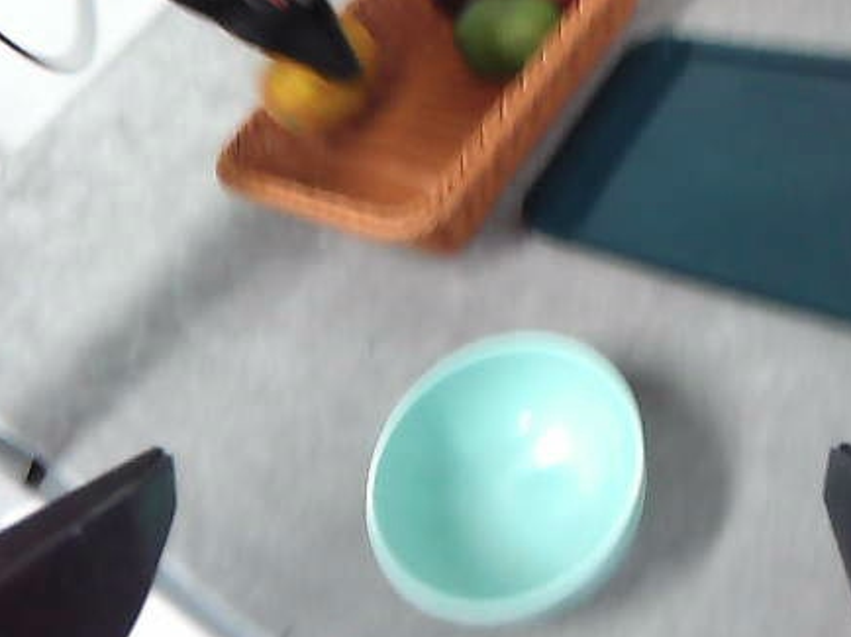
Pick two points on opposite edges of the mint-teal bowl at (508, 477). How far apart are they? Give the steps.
Actual span: about 12.5 cm
Edge pixels: (505, 334), (505, 624)
Apparent span = 624 - 334 = 290 px
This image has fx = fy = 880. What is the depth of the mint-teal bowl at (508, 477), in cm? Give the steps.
Depth = focal length * actual span / apparent span = 880 * 12.5 / 290 = 37.9 cm
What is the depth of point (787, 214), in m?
0.44
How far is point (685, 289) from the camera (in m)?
0.44
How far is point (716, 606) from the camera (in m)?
0.35
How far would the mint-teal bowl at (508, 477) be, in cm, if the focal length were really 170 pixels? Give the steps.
Depth = focal length * actual span / apparent span = 170 * 12.5 / 290 = 7.3 cm
